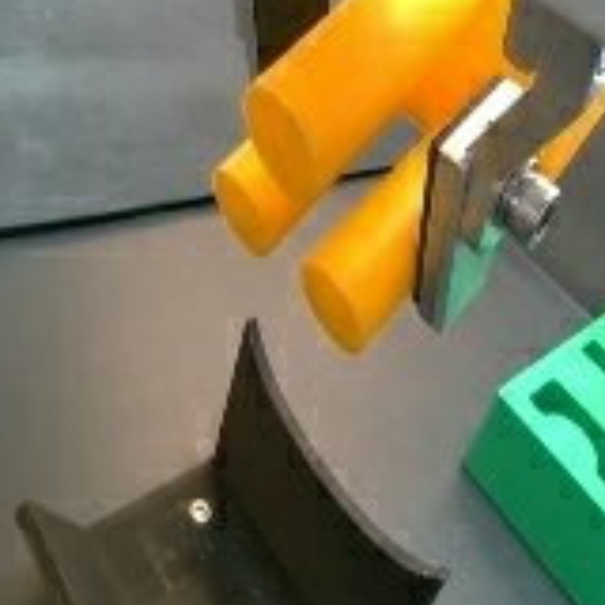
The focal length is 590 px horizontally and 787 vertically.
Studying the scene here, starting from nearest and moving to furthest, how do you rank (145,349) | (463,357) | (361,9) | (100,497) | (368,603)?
(361,9) < (368,603) < (100,497) < (145,349) < (463,357)

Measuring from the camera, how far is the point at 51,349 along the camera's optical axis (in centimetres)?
32.6

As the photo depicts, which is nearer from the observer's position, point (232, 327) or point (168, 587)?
point (168, 587)

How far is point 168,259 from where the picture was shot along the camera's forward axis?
409 mm

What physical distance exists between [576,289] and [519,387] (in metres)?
0.26

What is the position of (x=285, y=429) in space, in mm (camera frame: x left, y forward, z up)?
(7, 261, -42)

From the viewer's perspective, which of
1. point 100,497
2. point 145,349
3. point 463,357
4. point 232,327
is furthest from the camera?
point 463,357

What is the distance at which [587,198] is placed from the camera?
56.4 cm

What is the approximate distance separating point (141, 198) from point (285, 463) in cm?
22.0

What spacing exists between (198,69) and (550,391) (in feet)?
1.04

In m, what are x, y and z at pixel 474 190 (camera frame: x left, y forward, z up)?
(-0.032, 0.109, 0.016)

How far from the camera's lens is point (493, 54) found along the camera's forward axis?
134 mm

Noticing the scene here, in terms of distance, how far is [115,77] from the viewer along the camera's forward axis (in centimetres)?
42.2

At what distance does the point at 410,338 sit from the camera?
1.458 feet

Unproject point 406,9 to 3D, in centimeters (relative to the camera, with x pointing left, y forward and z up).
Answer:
(-2.2, 12.4, 4.6)

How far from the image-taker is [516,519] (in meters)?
0.35

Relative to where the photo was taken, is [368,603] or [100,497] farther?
[100,497]

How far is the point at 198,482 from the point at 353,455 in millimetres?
98

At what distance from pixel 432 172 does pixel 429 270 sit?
0.02 meters

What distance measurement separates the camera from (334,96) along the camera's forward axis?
0.12 m

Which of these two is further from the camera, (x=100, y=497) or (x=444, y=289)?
(x=100, y=497)

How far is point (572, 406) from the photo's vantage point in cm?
36.9

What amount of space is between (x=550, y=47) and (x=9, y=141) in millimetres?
358
